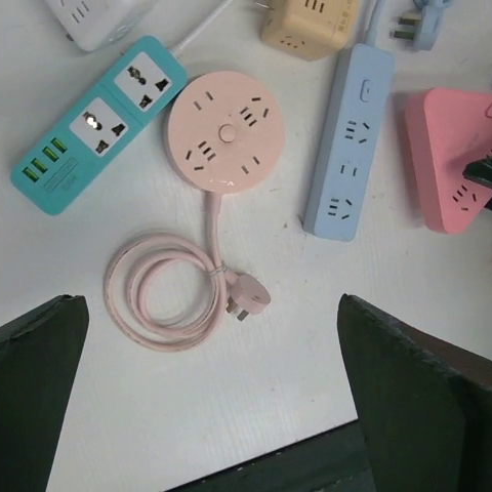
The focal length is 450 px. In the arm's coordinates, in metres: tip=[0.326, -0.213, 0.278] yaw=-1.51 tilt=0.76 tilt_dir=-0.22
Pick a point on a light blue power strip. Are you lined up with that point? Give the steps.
Light blue power strip: pixel (142, 82)
Where the gripper would land if it went straight down: (143, 229)
Error right in the picture ≈ -0.001 m
Error up in the picture ≈ 0.118 m
Picture right, in the arm's axes = (cos(yaw), sin(yaw)) = (cos(-1.51), sin(-1.51)) = (0.061, -0.998)
Picture up, in the arm's axes = (-sin(yaw), cos(yaw)) = (0.998, 0.061)
Move = error right × picture right + error up × picture up = -0.001 × (0.061, -0.998) + 0.118 × (0.998, 0.061) = (0.118, 0.008) m
Goal = tip + move = (0.326, -0.213) + (0.118, 0.008) = (0.444, -0.205) m
Length of the move = √(0.118² + 0.008²) = 0.118 m
Lined up (within 0.02 m)? 0.118 ≥ 0.02, so no
